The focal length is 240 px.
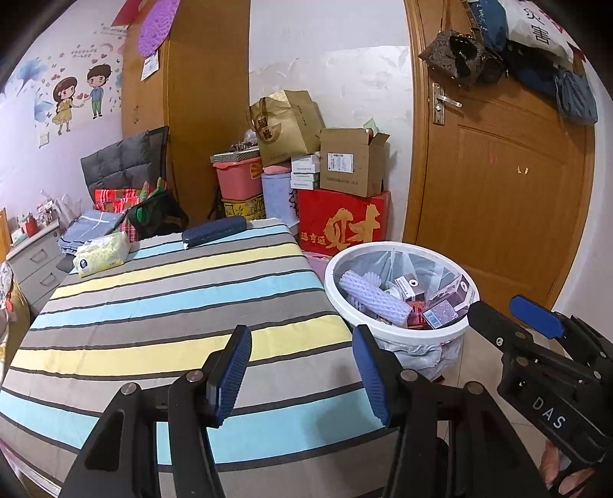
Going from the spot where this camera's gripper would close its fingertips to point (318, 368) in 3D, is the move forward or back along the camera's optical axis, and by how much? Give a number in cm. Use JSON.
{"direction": "forward", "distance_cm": 7.3}

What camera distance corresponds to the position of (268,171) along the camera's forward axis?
101.5 cm

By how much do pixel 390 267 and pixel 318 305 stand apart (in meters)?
0.202

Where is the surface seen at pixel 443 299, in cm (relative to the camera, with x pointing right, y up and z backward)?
(17.8, -4.0, -26.2)

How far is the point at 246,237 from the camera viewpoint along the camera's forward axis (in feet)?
1.527

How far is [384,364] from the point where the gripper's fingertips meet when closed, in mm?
57

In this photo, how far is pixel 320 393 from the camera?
180mm

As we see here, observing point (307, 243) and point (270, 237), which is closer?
point (270, 237)

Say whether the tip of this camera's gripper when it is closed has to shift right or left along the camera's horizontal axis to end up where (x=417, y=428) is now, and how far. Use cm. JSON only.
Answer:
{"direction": "right", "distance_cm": 3.2}

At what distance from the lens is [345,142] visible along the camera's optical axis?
2.544 ft

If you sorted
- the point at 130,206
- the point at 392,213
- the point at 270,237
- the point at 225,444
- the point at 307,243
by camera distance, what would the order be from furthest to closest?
the point at 307,243 → the point at 392,213 → the point at 130,206 → the point at 270,237 → the point at 225,444

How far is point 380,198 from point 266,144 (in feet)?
1.750

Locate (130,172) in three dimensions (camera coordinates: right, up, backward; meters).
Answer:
(-0.682, 0.377, -0.684)

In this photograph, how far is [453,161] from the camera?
697 millimetres

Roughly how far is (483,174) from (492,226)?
0.694 feet

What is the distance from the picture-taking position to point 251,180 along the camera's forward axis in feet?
3.453

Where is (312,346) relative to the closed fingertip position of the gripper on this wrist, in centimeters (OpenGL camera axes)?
(0.9, -4.3, -9.6)

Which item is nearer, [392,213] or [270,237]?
[270,237]

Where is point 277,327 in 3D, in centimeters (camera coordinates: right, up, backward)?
(-2.9, -6.4, -25.1)

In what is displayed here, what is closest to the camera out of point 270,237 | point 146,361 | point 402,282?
point 146,361

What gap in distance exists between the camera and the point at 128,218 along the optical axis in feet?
1.934

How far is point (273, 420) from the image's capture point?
0.158m

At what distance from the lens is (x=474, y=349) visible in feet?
2.374

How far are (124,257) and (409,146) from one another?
1.022 meters

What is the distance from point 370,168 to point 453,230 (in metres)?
0.431

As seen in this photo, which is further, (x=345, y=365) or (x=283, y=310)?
(x=283, y=310)

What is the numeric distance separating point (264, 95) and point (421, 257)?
1.200 meters
